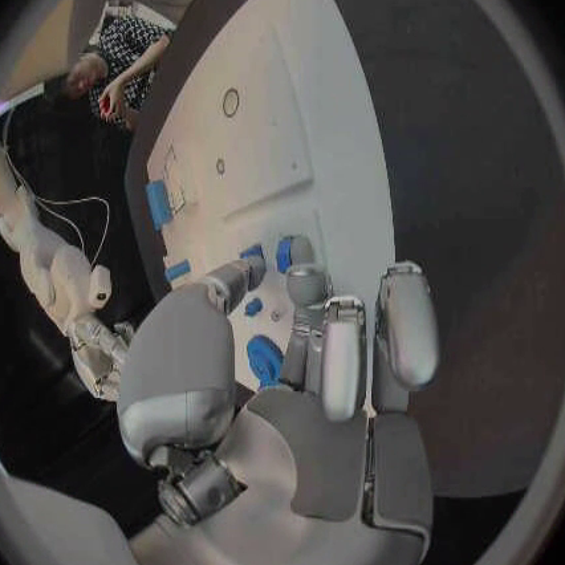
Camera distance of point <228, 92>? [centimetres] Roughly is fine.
Roughly 13 centimetres.
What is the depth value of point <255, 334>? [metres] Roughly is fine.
The depth is 0.23 metres.
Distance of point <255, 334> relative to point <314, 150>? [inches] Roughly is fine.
That's roughly 7 inches.
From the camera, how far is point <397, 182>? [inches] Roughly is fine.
4 inches or so.
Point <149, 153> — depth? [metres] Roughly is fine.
That's 0.27 metres.
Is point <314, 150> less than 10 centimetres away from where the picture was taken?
no
